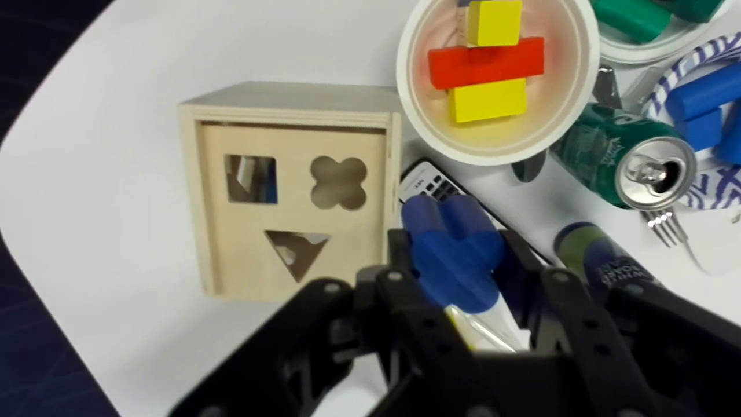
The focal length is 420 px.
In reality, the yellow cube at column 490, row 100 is one inch wide.
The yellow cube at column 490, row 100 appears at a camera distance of fourteen inches.
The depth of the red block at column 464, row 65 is thirteen inches.
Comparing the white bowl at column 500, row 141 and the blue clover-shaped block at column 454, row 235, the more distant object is the white bowl.
